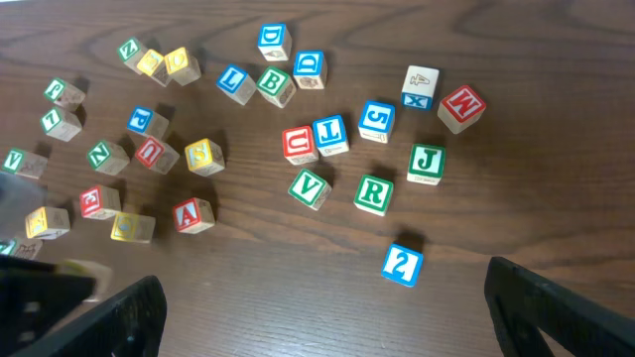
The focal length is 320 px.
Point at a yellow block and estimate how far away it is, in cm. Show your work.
Position in the image: (151, 60)
Endpoints: (142, 72), (158, 53)
Apparent size = √((158 − 142)² + (72 − 53)²) = 25 px
Actual size ≈ 3.1 cm
Depth = focal length × actual size ÷ apparent size = 320 × 3.1 ÷ 25 = 39.7 cm
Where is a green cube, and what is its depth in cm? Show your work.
Position in the image: (373, 194)
Endpoints: (368, 211), (379, 179)
Apparent size = √((379 − 368)² + (211 − 179)²) = 34 px
Actual size ≈ 3.3 cm
Depth = focal length × actual size ÷ apparent size = 320 × 3.3 ÷ 34 = 31.1 cm
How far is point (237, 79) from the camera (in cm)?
36.7
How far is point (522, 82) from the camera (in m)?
0.323
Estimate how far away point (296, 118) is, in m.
0.372
